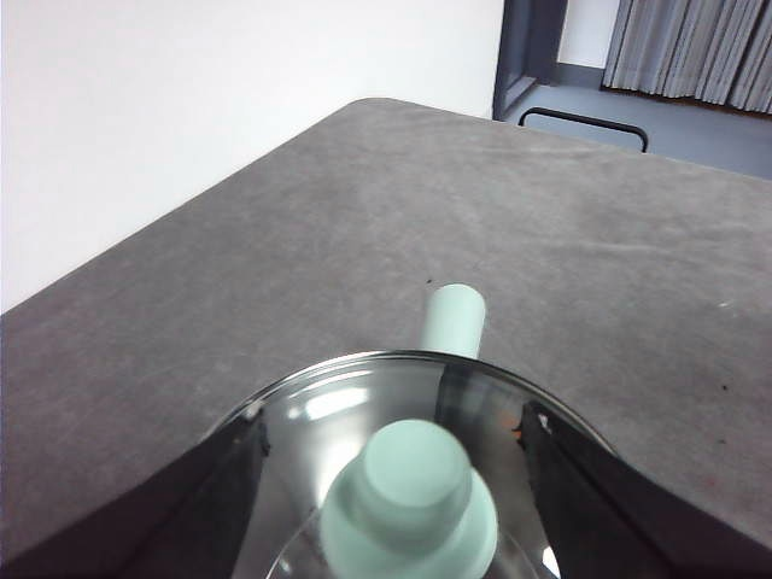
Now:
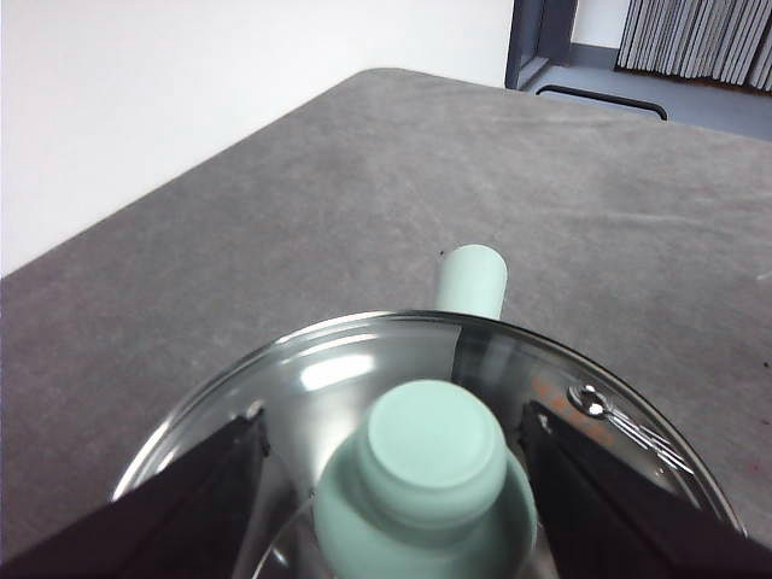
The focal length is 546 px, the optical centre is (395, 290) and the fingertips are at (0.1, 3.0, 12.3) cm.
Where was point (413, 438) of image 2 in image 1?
[401, 469]
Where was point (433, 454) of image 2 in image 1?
[417, 481]
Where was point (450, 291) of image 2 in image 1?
[435, 329]
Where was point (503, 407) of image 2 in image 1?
[478, 435]
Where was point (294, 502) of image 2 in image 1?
[298, 518]
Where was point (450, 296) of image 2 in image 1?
[435, 333]
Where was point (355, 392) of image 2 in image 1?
[351, 420]
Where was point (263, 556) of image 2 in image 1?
[272, 566]
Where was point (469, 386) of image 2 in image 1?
[449, 420]
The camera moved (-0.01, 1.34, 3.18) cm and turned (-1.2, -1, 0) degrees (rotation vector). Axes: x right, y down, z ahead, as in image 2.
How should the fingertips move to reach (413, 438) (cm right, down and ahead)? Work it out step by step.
Same point in image 1: (401, 469)
Lens distortion: small
Corrected for the turn = (401, 469) rotated by (1.2, 1, 0) degrees = (410, 456)
Parallax in y = 456 - 438 = 18 px
Pixels from centre = 456 - 290 = 166 px
Depth = (focal length × move down - pixels from centre × move ahead) / parallax = (546 × 1.34 - 166 × 3.18) / 18 = (731.64 - 527.88) / 18 = 203.76 / 18 = 11.3 cm
Right of the camera = (x - centre x) × depth / focal length = (413 - 395) × 11.3 / 546 = 0.4 cm
Down from the camera = (y - centre y) × depth / focal length = (438 - 290) × 11.3 / 546 = 3.1 cm
Offset = (right, down, depth) - fingertips = (0.4, 3.1, 11.3) - (0.1, 3.0, 12.3) = (0.3, 0.1, -1.0) cm
Is that point where the fingertips would close? yes
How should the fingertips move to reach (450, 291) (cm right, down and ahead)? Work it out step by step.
Same point in image 1: (435, 329)
Lens distortion: small
Corrected for the turn = (435, 329) rotated by (1.2, 1, 0) degrees = (445, 318)
Parallax in y = 318 - 291 = 27 px
Pixels from centre = 318 - 290 = 28 px
Depth = (focal length × move down - pixels from centre × move ahead) / parallax = (546 × 1.34 - 28 × 3.18) / 27 = (731.64 - 89.04) / 27 = 642.6 / 27 = 23.8 cm
Right of the camera = (x - centre x) × depth / focal length = (450 - 395) × 23.8 / 546 = 2.4 cm
Down from the camera = (y - centre y) × depth / focal length = (291 - 290) × 23.8 / 546 = 0.0 cm
Offset = (right, down, depth) - fingertips = (2.4, 0.0, 23.8) - (0.1, 3.0, 12.3) = (2.3, -3.0, 11.5) cm
Is that point where the fingertips would close? no
